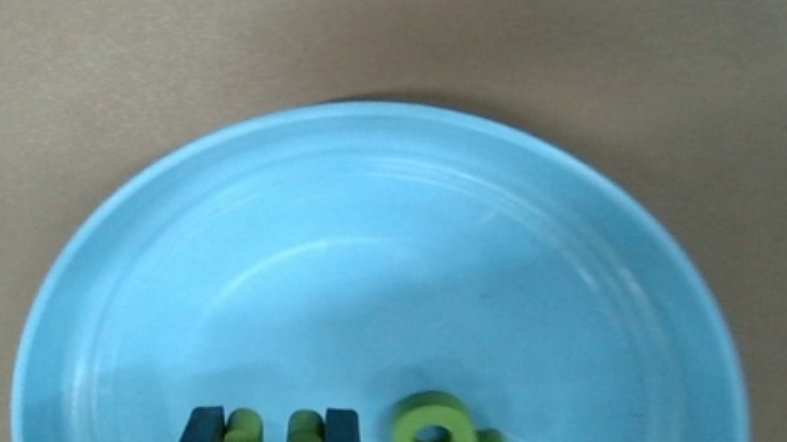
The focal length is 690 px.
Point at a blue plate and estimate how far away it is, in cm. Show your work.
Pixel: (335, 255)
Edge pixels: (46, 280), (742, 392)
Size in the image = √((742 − 46)² + (392 − 280)²) = 705 px
Real size ≈ 18.1 cm
Depth = focal length × real size ÷ size in the image = 690 × 18.1 ÷ 705 = 17.7 cm
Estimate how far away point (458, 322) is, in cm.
19.8
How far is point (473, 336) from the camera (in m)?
0.199
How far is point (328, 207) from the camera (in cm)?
19.2
